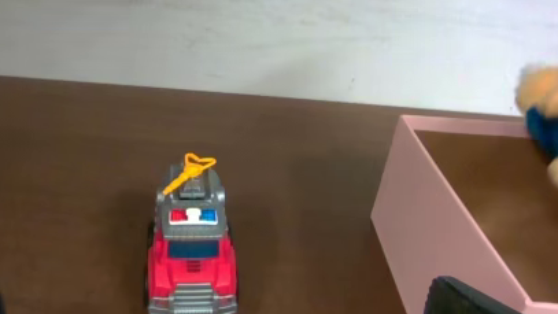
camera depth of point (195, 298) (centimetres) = 27.6
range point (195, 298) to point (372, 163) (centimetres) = 28.6
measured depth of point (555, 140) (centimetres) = 35.1
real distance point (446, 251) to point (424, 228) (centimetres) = 3.3
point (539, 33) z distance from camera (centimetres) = 61.0
